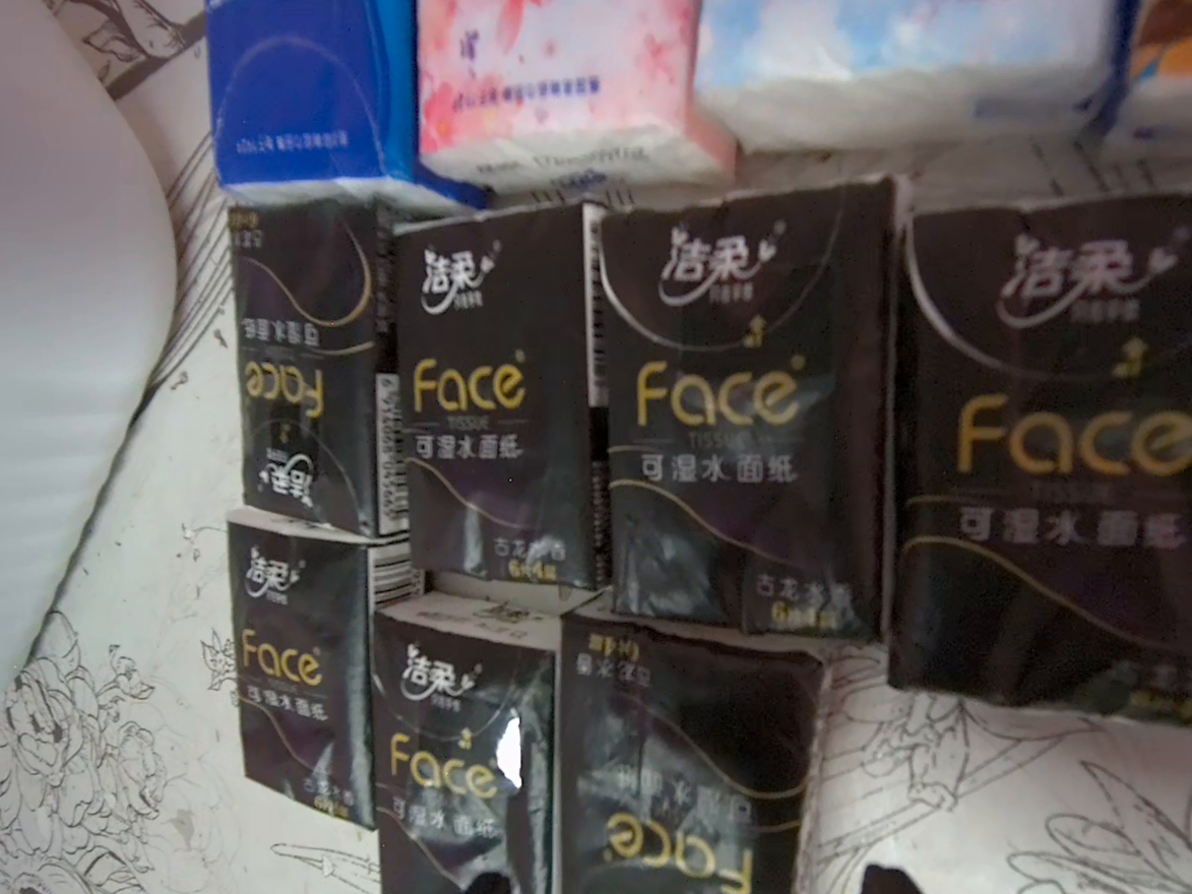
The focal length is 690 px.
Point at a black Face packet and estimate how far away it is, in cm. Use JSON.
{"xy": [748, 291], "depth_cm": 10.2}
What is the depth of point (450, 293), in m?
0.125
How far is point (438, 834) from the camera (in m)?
0.143
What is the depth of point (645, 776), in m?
0.118
